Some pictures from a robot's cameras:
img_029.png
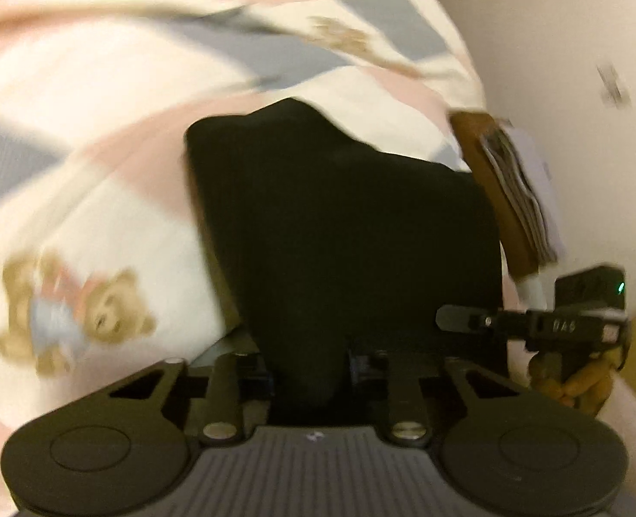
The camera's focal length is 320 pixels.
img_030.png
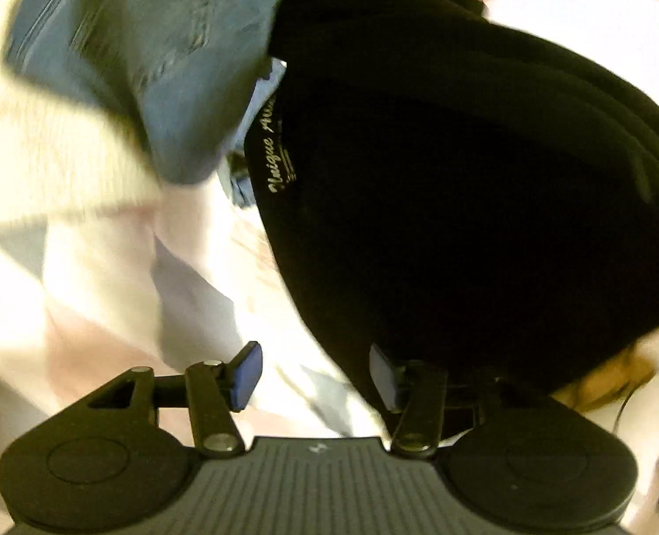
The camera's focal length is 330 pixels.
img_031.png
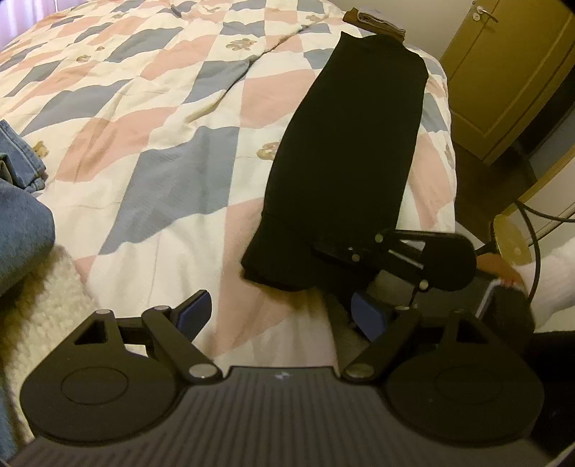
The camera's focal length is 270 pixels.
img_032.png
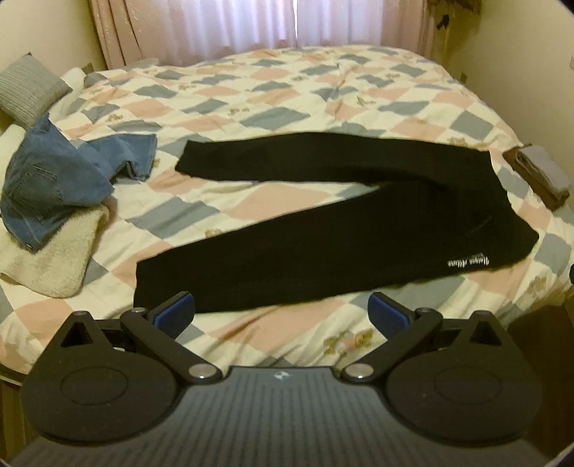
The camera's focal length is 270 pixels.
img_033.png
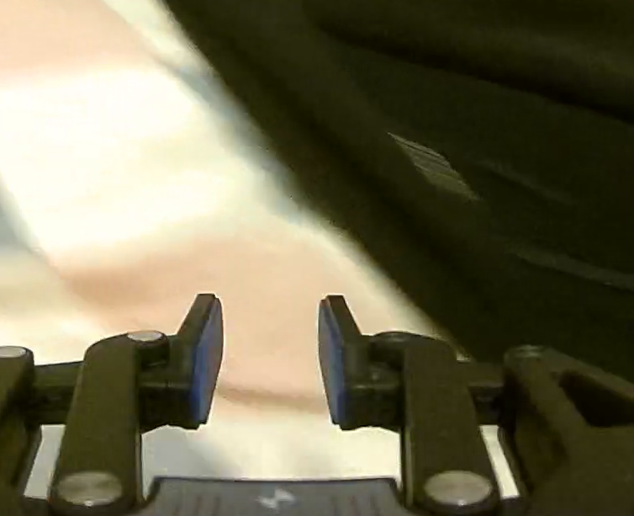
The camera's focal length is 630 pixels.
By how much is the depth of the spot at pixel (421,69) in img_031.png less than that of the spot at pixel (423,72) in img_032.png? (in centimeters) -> 44.5 centimeters
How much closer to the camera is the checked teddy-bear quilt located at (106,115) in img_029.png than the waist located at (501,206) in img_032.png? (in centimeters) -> 35.2 centimeters
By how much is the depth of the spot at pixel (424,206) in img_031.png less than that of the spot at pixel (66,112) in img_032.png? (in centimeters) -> 54.9 centimeters
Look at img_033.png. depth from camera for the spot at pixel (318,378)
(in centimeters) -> approx. 27.4 centimeters
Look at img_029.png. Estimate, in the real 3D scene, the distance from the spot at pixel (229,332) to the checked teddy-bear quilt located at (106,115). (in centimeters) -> approx. 13.0 centimeters
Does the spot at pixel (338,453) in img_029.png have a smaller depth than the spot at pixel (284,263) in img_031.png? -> yes
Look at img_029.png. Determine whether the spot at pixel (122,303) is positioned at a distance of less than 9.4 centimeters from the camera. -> no
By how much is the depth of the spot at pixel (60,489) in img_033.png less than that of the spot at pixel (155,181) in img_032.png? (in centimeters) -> 55.7 centimeters
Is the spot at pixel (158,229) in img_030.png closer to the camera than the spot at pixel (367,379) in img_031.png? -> no
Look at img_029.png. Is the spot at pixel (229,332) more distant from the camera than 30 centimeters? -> no
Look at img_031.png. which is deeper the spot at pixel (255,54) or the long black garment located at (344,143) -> the spot at pixel (255,54)
